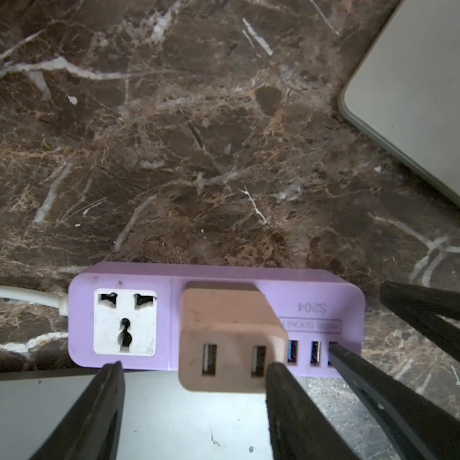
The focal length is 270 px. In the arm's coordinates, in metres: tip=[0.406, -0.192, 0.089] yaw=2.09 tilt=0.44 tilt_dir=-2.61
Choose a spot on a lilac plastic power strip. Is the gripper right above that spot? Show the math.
Lilac plastic power strip: pixel (168, 278)
Spot straight below the gripper: (191, 375)
Error right in the picture ≈ -0.013 m
Error up in the picture ≈ 0.024 m
Picture right, in the arm's axes = (cos(yaw), sin(yaw)) = (cos(2.09), sin(2.09)) = (-0.496, 0.868)
Picture up, in the arm's axes = (-sin(yaw), cos(yaw)) = (-0.868, -0.496)
Move = error right × picture right + error up × picture up = -0.013 × (-0.496, 0.868) + 0.024 × (-0.868, -0.496) = (-0.014, -0.023) m
New position = tip + move = (0.406, -0.192) + (-0.014, -0.023) = (0.392, -0.215) m
Length of the move = √((-0.014)² + (-0.023)²) = 0.027 m
Lined up (within 0.02 m)? 0.027 ≥ 0.02, so no
